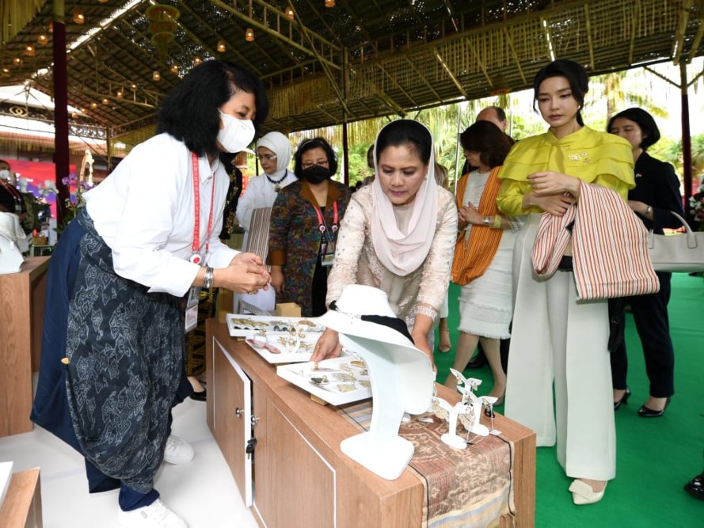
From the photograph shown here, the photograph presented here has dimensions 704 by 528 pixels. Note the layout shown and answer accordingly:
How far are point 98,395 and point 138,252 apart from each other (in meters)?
0.43

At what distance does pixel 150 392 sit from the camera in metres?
1.32

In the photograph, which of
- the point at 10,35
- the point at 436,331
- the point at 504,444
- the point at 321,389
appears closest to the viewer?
the point at 504,444

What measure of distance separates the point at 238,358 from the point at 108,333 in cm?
35

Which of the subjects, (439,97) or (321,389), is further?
(439,97)

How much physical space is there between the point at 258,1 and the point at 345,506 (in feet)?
23.0

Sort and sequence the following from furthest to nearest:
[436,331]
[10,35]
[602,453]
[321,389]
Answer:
1. [10,35]
2. [436,331]
3. [602,453]
4. [321,389]

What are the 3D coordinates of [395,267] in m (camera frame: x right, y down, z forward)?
(0.13, 0.01, 1.44)

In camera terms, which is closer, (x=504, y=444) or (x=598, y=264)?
(x=504, y=444)

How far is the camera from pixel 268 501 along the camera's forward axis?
1199mm

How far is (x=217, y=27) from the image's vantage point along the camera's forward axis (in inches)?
295

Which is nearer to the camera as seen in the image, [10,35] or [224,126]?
[224,126]

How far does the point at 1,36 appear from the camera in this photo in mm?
5107

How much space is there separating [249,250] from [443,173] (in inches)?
45.2

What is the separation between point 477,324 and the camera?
6.91 ft

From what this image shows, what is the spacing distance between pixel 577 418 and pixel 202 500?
1.29 meters

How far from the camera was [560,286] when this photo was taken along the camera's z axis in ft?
5.16

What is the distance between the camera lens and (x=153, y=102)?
1166 centimetres

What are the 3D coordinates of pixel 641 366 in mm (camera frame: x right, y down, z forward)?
(1780, 629, 2888)

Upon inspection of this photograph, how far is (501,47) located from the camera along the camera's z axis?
17.8 ft

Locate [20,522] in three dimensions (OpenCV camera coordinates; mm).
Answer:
(-504, 393, 699)

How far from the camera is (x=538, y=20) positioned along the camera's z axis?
198 inches

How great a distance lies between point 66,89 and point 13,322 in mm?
3993
